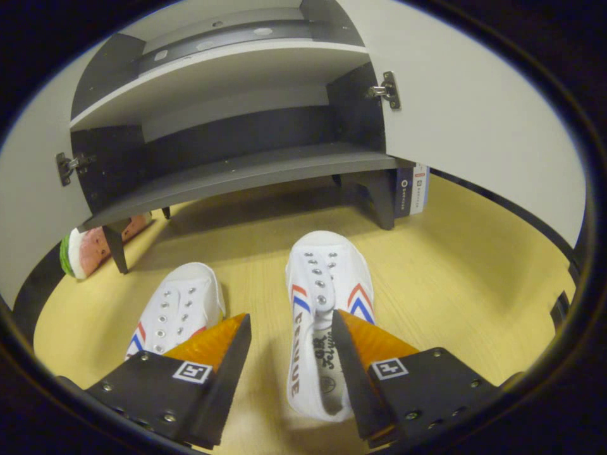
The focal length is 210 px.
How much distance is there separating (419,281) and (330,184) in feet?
1.16

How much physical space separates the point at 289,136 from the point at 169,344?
48.6cm

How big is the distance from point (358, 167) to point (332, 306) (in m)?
0.17

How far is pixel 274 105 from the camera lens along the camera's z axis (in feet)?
1.28

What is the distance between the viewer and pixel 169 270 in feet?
0.84

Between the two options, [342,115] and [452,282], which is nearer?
[452,282]

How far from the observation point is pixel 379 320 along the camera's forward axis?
0.17 meters

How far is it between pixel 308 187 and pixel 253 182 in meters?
0.30

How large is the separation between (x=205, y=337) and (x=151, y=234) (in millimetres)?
393

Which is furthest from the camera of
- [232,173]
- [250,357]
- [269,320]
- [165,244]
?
[165,244]

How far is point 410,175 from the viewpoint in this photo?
298mm

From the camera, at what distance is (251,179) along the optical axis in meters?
0.20

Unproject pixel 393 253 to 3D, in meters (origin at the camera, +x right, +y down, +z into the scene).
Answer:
(0.124, 0.039, 0.257)

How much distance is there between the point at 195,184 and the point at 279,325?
204 mm

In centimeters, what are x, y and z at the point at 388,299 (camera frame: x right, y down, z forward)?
(9.3, 8.7, 19.1)

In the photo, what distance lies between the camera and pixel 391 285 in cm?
20.9

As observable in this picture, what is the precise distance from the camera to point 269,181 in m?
0.21

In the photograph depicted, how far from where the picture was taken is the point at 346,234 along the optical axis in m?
0.31

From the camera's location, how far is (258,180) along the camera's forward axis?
0.20 m

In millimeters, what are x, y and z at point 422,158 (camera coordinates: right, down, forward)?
(129, -84, 178)

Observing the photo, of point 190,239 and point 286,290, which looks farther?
point 190,239

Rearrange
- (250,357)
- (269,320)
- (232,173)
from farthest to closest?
(232,173) > (269,320) > (250,357)

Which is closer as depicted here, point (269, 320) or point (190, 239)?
point (269, 320)
